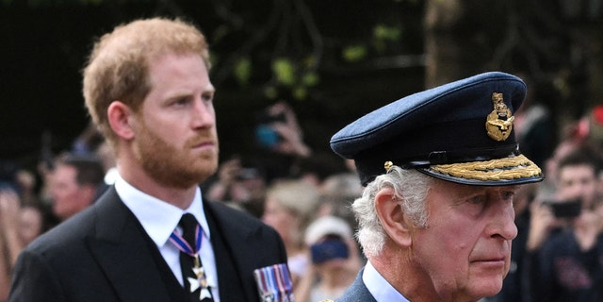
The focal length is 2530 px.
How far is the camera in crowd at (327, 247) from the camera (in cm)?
1374.2
